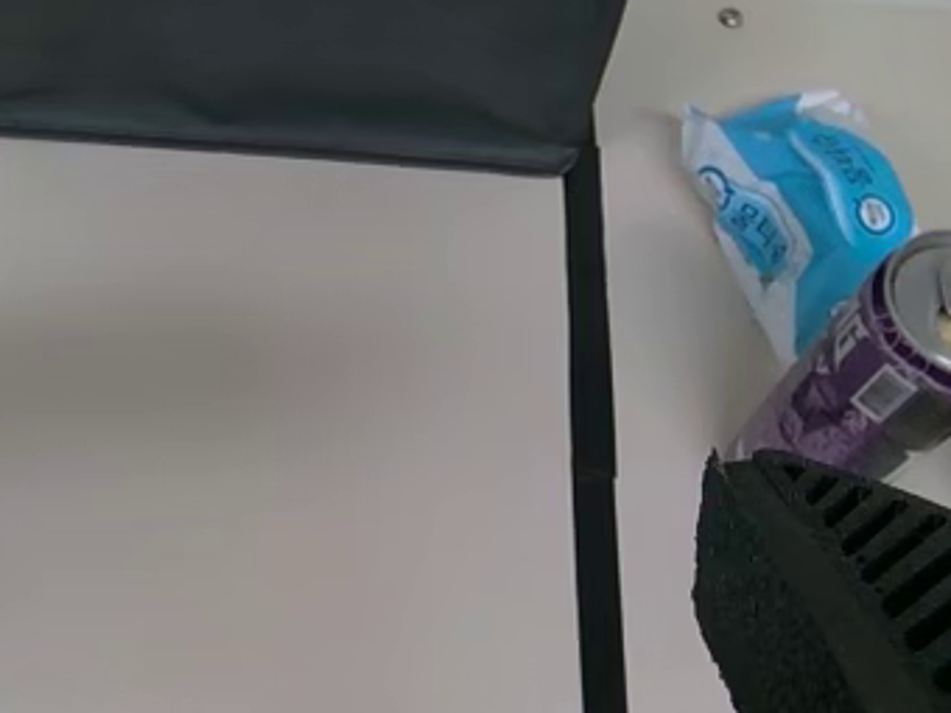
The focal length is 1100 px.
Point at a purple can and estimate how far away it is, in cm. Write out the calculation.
Location: (944, 331)
Edges: (835, 319), (950, 433)
Size in the image = √((950 - 835)² + (433 - 319)²) = 162 px
Physical size ≈ 5.2 cm
Depth = focal length × physical size / size in the image = 1100 × 5.2 / 162 = 35.3 cm
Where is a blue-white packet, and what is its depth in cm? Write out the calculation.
Location: (806, 199)
Edges: (720, 245), (885, 162)
Size in the image = √((885 - 720)² + (245 - 162)²) = 185 px
Physical size ≈ 7.9 cm
Depth = focal length × physical size / size in the image = 1100 × 7.9 / 185 = 47.0 cm
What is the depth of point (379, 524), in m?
0.452
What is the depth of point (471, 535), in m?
0.454
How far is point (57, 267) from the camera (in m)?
0.491
